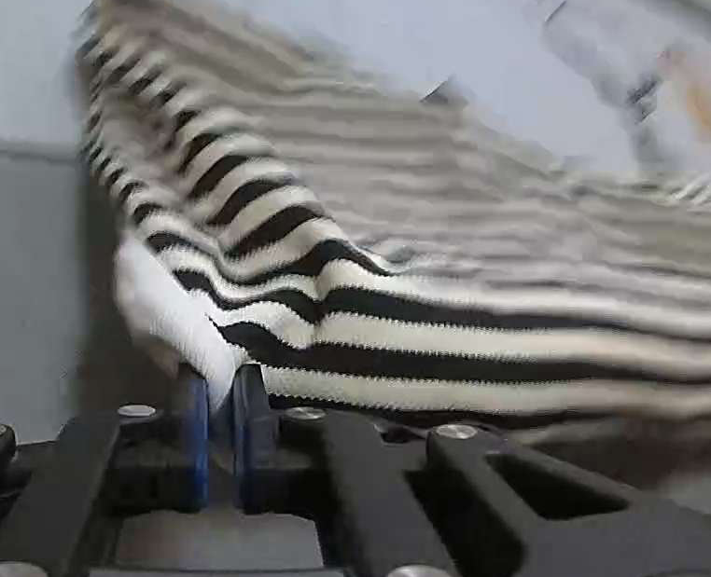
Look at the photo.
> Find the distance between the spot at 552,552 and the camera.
7.0 cm
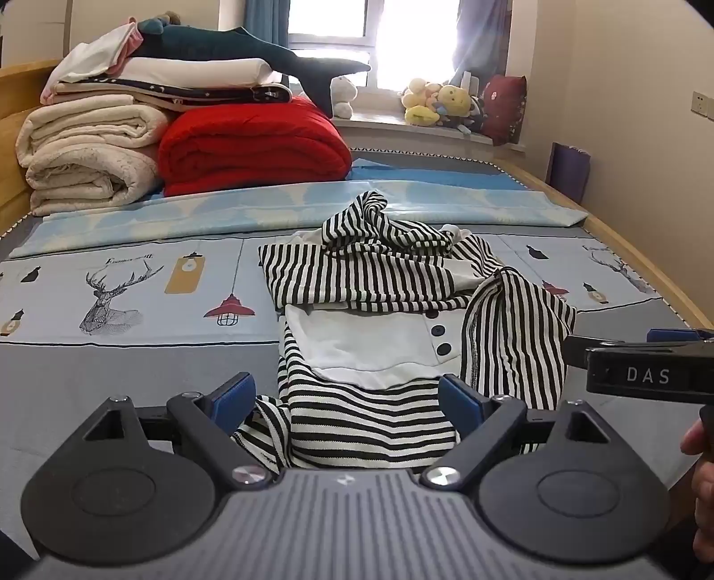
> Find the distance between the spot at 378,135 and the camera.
135.4 cm
